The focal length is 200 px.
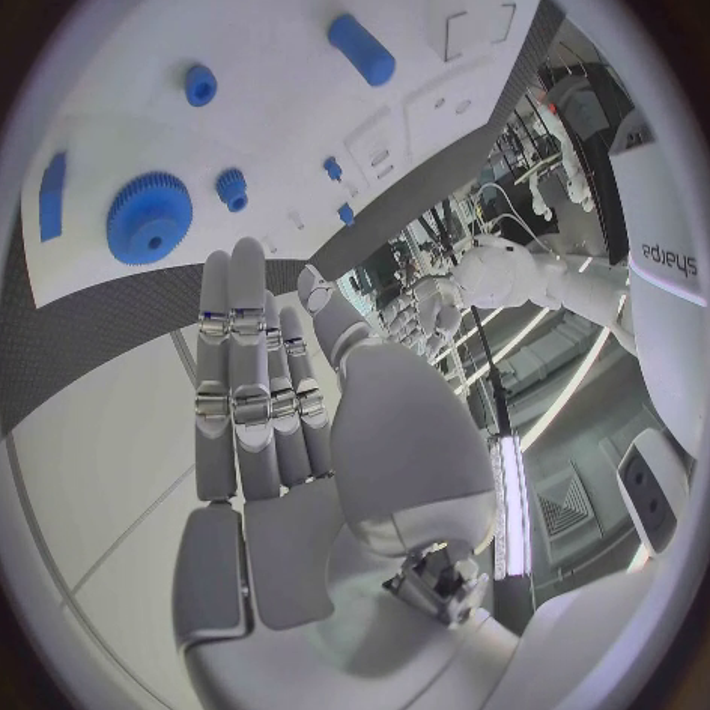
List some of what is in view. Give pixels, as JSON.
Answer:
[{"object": "gear", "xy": [149, 220]}]

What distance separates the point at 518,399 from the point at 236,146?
407.4 cm

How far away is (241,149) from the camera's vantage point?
96 millimetres

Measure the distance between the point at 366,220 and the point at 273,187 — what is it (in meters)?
0.274

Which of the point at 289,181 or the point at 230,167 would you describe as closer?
the point at 230,167

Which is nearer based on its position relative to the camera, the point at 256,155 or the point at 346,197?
the point at 256,155

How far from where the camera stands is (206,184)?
99mm

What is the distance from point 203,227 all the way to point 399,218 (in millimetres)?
506

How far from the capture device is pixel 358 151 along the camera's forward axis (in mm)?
171

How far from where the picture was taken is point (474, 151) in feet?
1.025

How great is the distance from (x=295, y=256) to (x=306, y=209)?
0.120 m

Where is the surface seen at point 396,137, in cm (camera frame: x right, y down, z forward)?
(4.8, -19.3, 17.5)

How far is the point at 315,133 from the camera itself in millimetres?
124

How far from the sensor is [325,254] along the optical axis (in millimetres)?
434

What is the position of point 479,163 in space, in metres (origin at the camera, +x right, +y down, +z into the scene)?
(0.328, -0.401, 0.385)

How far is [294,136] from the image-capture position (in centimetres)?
11.6

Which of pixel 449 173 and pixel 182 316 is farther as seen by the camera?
pixel 449 173

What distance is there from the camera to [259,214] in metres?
0.174
